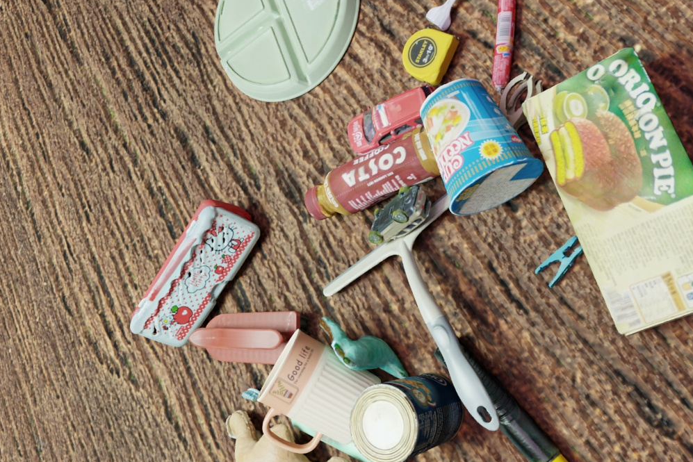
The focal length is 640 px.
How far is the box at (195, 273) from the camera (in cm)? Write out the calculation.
Endpoints: (238, 206), (155, 340)
Real size ≈ 19.9 cm
Size in the image = √((238 − 155)² + (340 − 206)²) = 158 px
Distance = focal length × real size / size in the image = 640 × 19.9 / 158 = 80.6 cm
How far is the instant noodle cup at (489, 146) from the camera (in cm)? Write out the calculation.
Endpoints: (428, 96), (508, 200)
Real size ≈ 12.9 cm
Size in the image = √((508 − 428)² + (200 − 96)²) = 131 px
Distance = focal length × real size / size in the image = 640 × 12.9 / 131 = 63.0 cm
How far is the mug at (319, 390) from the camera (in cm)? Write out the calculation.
Endpoints: (333, 351), (278, 446)
Real size ≈ 11.6 cm
Size in the image = √((333 − 278)² + (446 − 351)²) = 110 px
Distance = focal length × real size / size in the image = 640 × 11.6 / 110 = 67.5 cm
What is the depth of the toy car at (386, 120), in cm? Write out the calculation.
Endpoints: (347, 132), (435, 88)
Real size ≈ 11.2 cm
Size in the image = √((435 − 347)² + (132 − 88)²) = 98 px
Distance = focal length × real size / size in the image = 640 × 11.2 / 98 = 73.1 cm
